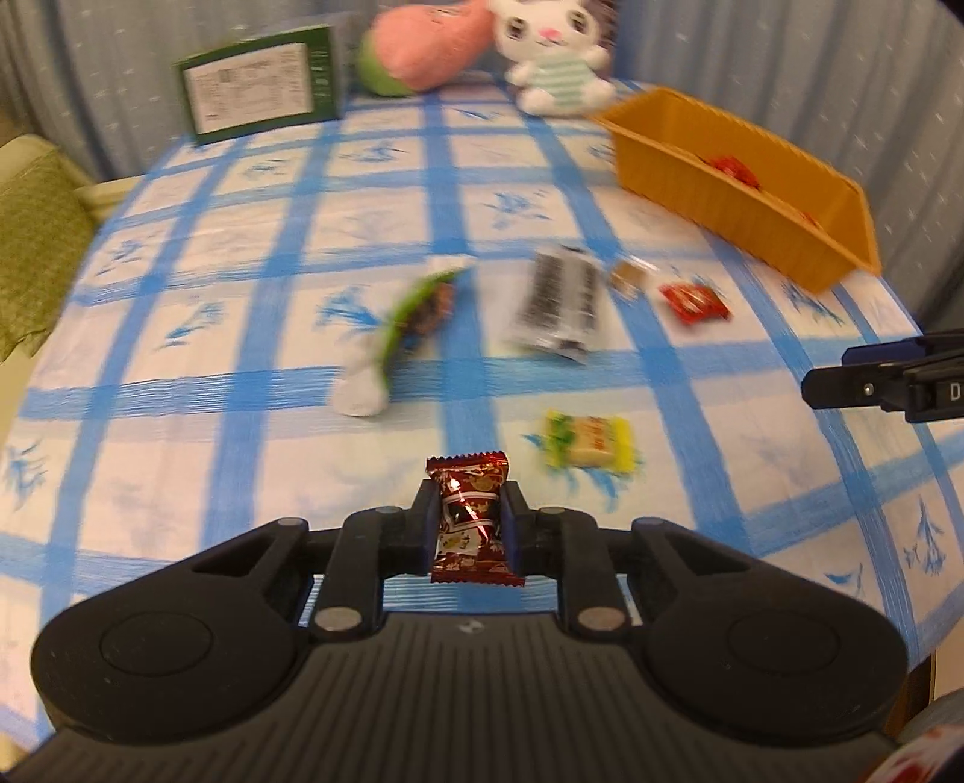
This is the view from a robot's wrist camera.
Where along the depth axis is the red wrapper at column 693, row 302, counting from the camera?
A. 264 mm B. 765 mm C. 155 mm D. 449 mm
A
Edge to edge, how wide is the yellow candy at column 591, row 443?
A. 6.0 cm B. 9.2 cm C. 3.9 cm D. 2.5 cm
D
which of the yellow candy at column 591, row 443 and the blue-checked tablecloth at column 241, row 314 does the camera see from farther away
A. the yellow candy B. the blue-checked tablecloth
B
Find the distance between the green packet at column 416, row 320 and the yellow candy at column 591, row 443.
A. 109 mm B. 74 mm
A
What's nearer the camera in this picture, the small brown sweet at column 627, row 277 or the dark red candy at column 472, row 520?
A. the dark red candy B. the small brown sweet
A
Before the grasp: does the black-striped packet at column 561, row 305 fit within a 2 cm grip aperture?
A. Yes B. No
B
